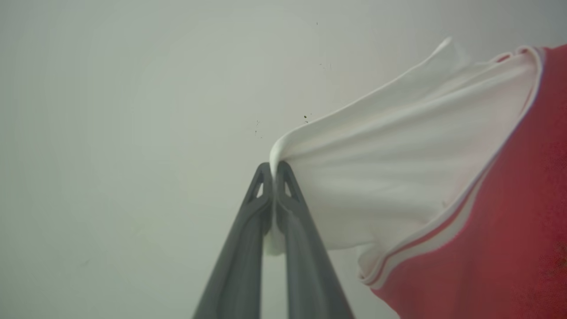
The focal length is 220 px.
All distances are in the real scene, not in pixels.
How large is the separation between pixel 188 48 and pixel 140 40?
86mm

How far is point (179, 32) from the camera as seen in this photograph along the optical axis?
392 mm

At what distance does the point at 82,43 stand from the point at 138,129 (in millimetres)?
181

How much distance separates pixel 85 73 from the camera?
365 mm

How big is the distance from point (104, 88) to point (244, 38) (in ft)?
0.873

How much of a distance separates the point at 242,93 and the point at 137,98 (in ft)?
0.618

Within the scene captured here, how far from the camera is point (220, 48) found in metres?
0.406

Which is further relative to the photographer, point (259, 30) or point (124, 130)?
point (259, 30)

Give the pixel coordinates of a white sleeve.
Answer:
(398, 159)

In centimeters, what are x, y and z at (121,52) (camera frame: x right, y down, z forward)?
(-28.8, -17.9, 37.6)

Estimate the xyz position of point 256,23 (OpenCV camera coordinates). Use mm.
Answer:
(-51, -252, 416)

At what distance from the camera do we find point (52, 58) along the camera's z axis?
0.359 metres

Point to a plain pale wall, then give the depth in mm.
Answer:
(110, 110), 372 mm

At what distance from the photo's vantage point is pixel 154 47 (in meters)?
0.385

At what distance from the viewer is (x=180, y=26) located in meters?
0.392

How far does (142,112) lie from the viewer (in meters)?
0.383

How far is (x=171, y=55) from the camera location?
15.35 inches
